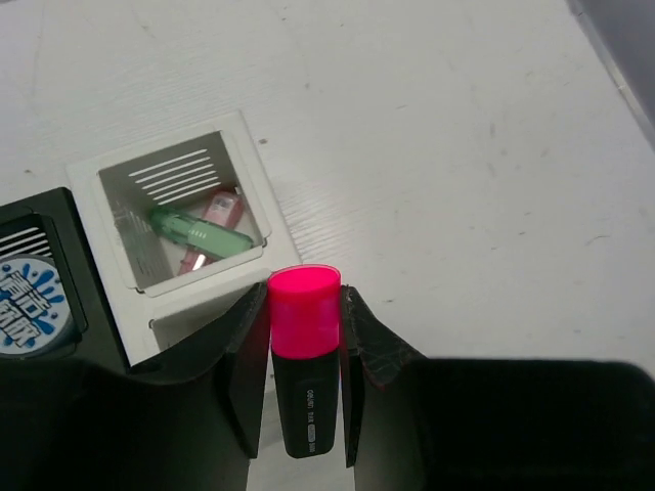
How far would I have to move to get from the pink highlighter near <304, 308> to the pale-green tube near <200, 230> in a straight line? 19.5 centimeters
How far does the camera sit from the pink highlighter near <304, 308>? 13.6 centimeters
What's the range from the camera to the point at <279, 179>? 37.5 centimeters
The open white bin near <95, 215> to the point at <233, 241>, how far? 10.0 centimeters
Which one is more distant from the lens: the open white bin near <95, 215> or the pale-green tube near <200, 230>? the pale-green tube
Estimate how far the blue-white roll near <20, 308> lies from the point at <514, 203> in the physical scene. 41.6 centimeters
Work out how far the blue-white roll near <20, 308> is from the camera's viewpoint. 24.3 centimeters
Who's closer to the camera, the point at <514, 203> or the point at <89, 299>? the point at <89, 299>
